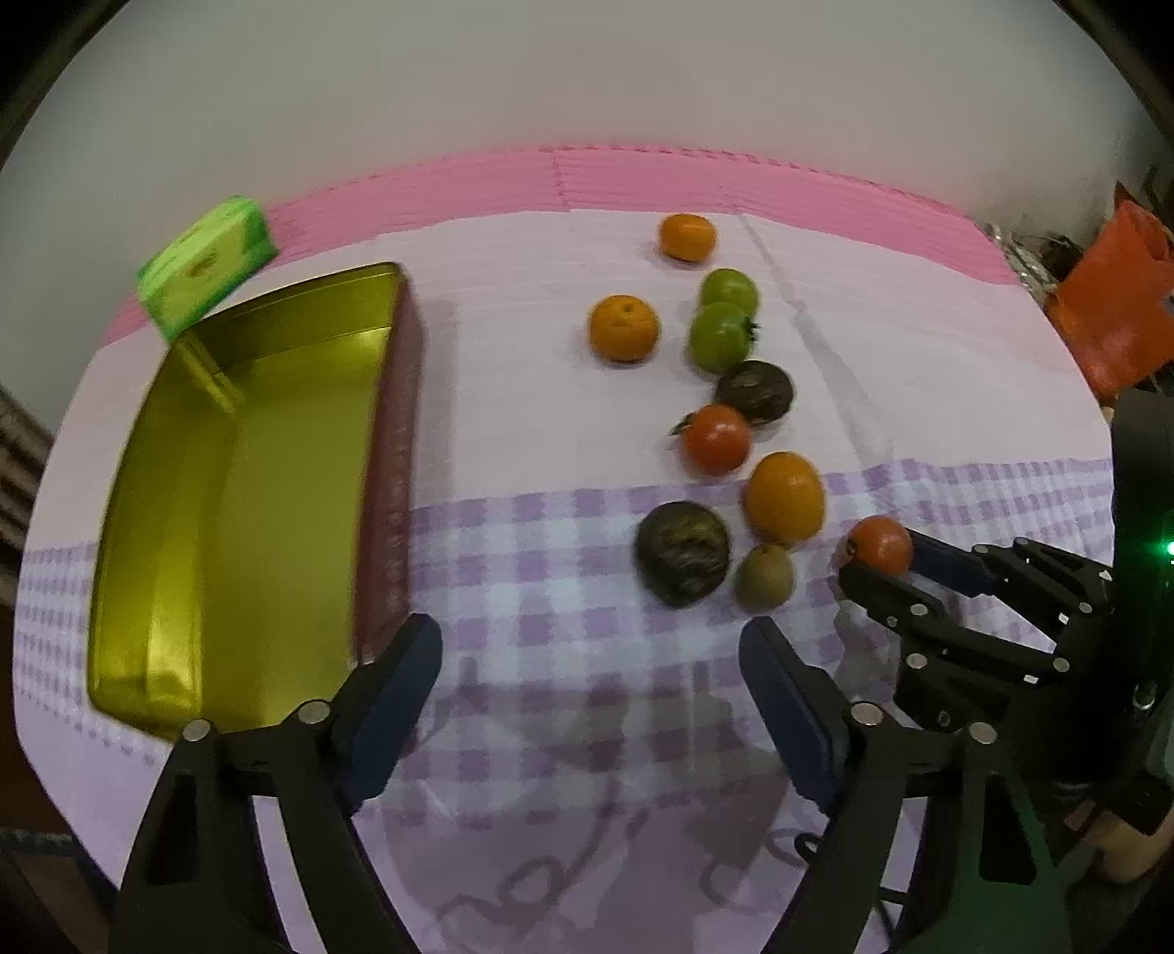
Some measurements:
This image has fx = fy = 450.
in this photo, which way does the gold tin tray near [250, 568] have to slide to end up at the orange fruit near [625, 326]: right or left?
right
To end up at the gold tin tray near [250, 568], should the red tomato near [715, 435] be nudged left or right?
left
The gold tin tray near [250, 568] stays where it is. Does the dark wrinkled fruit near [682, 541] need to be moved left or right to reach it?
left
